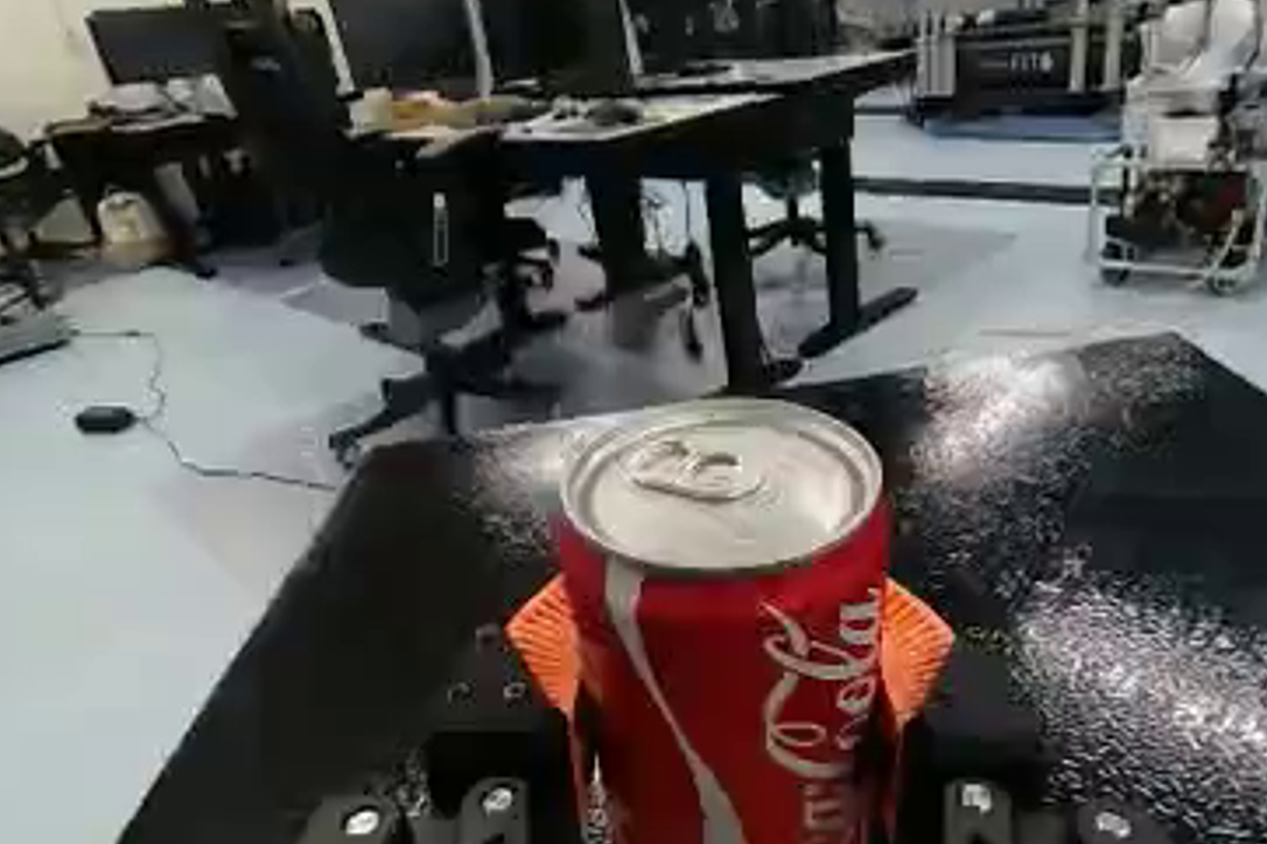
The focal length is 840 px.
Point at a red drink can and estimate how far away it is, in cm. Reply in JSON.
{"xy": [729, 674], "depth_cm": 13.6}
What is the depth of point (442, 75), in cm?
253.7
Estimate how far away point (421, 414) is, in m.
2.511
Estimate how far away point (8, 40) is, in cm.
443.3
